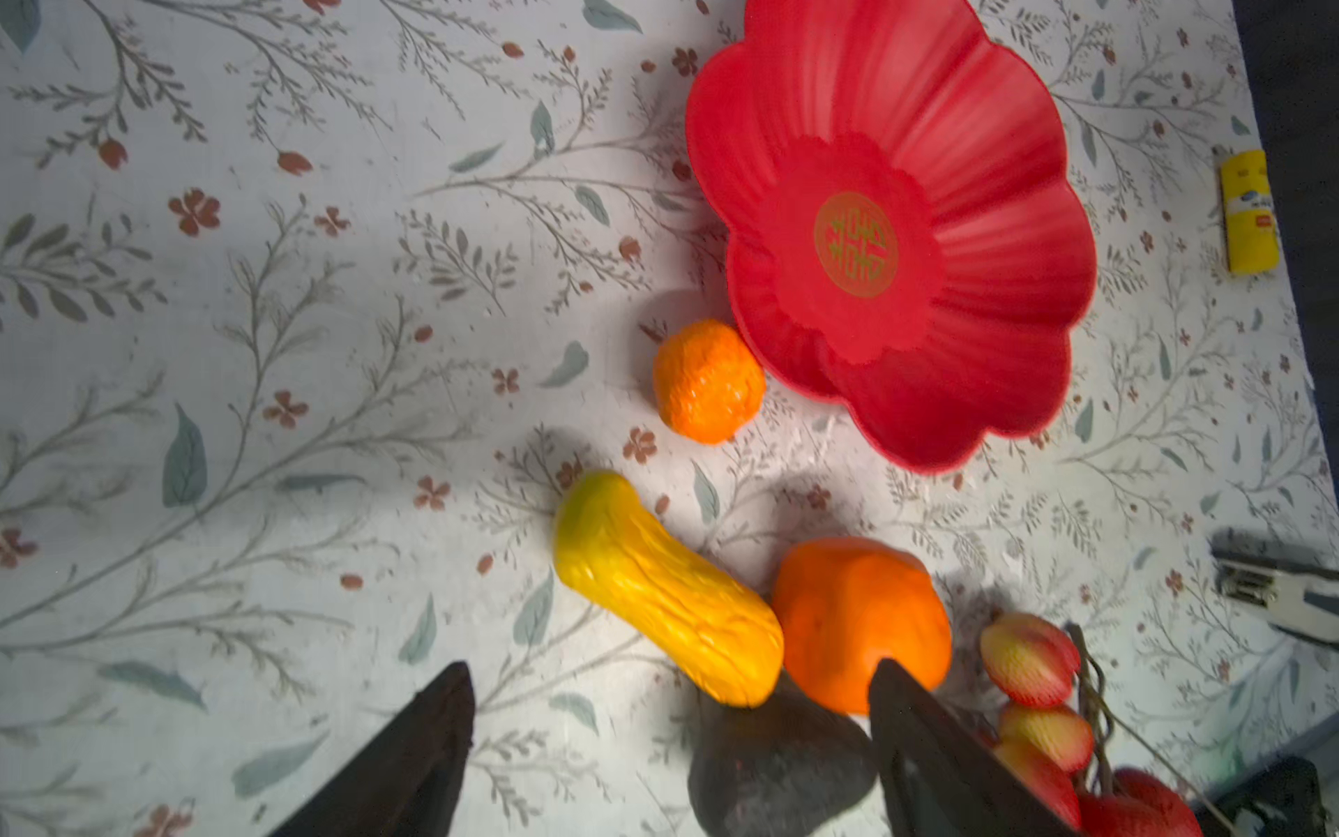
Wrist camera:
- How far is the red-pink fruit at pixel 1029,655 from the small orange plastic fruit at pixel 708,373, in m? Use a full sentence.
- Measured in 3D, the distance from the red-pink fruit at pixel 1029,655 to the small orange plastic fruit at pixel 708,373 is 0.210 m.
